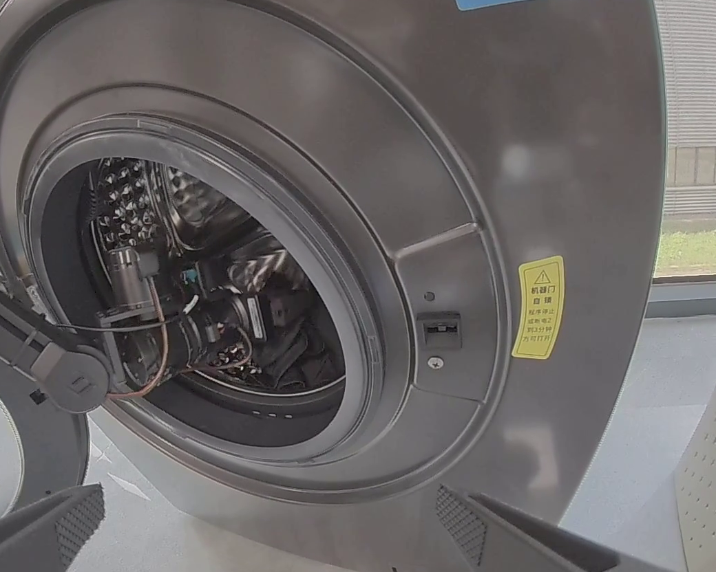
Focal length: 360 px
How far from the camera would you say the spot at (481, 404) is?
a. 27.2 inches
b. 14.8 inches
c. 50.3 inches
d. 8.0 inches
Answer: d
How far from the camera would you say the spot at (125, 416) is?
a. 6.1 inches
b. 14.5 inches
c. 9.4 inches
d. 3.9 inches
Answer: b
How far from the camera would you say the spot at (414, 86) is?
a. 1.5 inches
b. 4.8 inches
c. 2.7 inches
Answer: b
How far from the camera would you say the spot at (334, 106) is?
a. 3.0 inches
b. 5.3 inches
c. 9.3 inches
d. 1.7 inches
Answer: b
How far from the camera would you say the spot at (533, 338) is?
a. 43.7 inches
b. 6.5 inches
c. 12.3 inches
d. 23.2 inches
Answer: b
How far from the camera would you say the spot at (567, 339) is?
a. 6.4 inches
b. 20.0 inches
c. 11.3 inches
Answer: a
